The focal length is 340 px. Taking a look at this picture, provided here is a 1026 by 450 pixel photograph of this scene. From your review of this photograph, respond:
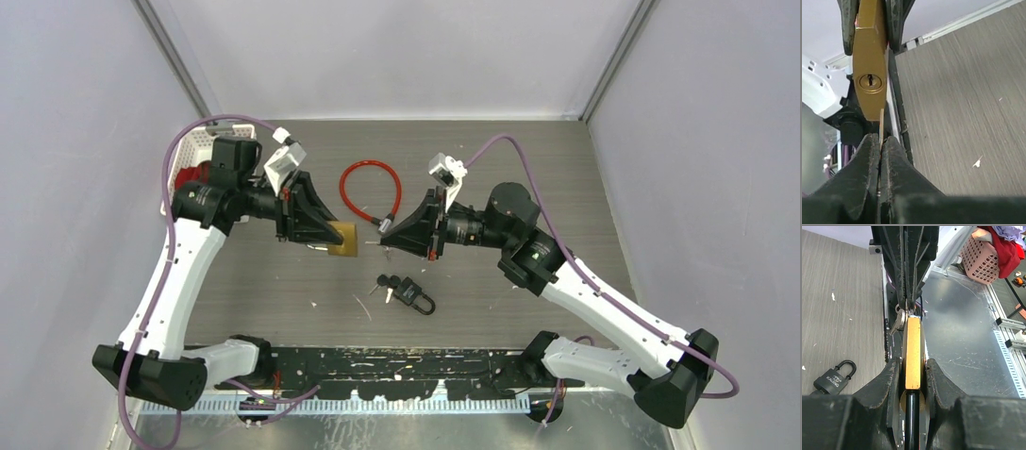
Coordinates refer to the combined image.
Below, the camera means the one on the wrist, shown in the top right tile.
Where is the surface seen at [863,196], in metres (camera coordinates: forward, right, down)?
(0.080, -0.012, 0.020)

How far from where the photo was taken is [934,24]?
0.813 m

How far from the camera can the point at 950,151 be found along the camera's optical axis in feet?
1.795

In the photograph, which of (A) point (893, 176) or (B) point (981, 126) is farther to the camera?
(B) point (981, 126)

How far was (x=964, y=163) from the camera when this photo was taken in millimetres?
524

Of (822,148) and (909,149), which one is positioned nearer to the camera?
(909,149)

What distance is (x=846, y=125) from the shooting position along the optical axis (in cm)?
50.3

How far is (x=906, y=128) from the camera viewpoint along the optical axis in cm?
60.9

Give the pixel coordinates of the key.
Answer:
(881,122)

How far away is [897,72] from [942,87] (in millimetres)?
123

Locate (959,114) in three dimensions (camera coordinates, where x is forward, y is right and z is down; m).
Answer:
(0.584, 0.077, 0.003)

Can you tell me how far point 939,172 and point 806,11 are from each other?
0.464m

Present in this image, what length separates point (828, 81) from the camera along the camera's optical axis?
47.3 cm

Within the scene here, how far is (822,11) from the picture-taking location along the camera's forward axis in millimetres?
728

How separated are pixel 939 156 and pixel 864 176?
0.461 m

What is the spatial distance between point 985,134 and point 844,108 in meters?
0.224

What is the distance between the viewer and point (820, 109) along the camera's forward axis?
1.593 feet
